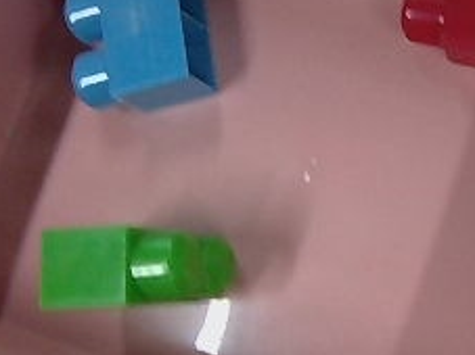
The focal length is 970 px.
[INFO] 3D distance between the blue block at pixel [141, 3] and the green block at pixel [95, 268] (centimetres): 11.9
